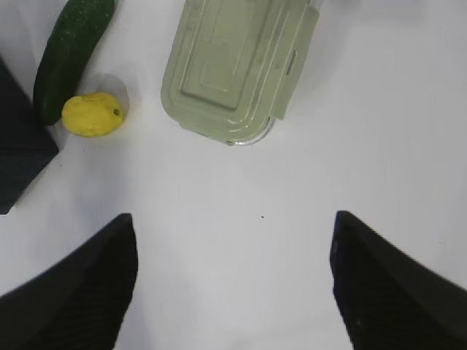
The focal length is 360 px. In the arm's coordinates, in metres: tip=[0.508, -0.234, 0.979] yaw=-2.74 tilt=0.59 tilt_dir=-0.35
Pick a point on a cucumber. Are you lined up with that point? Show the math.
Cucumber: pixel (72, 53)
Spot straight below the gripper: (330, 184)
Offset right in the picture: about -0.263 m
Offset up in the picture: about 0.130 m
Picture right, in the arm's axes = (cos(yaw), sin(yaw)) = (cos(-2.74), sin(-2.74)) = (-0.920, -0.391)
Picture up, in the arm's axes = (-sin(yaw), cos(yaw)) = (0.391, -0.920)
Move = offset right * picture right + offset up * picture up = -0.263 * (-0.920, -0.391) + 0.130 * (0.391, -0.920) = (0.293, -0.017) m
Target = tip + move = (0.508, -0.234) + (0.293, -0.017) = (0.801, -0.251) m
Length of the move = sqrt(0.293^2 + (-0.017)^2) = 0.293 m
Lined up (within 0.02 m)? 0.293 >= 0.02, so no
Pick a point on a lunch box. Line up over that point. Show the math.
Lunch box: pixel (238, 66)
Spot straight below the gripper: (330, 184)
Offset right in the picture: about -0.059 m
Offset up in the picture: about 0.091 m
Picture right, in the arm's axes = (cos(yaw), sin(yaw)) = (cos(-2.74), sin(-2.74)) = (-0.920, -0.391)
Picture up, in the arm's axes = (-sin(yaw), cos(yaw)) = (0.391, -0.920)
Move = offset right * picture right + offset up * picture up = -0.059 * (-0.920, -0.391) + 0.091 * (0.391, -0.920) = (0.090, -0.061) m
Target = tip + move = (0.508, -0.234) + (0.090, -0.061) = (0.598, -0.295) m
Length of the move = sqrt(0.090^2 + (-0.061)^2) = 0.109 m
Lined up before moving (within 0.02 m)? 0.109 >= 0.02, so no
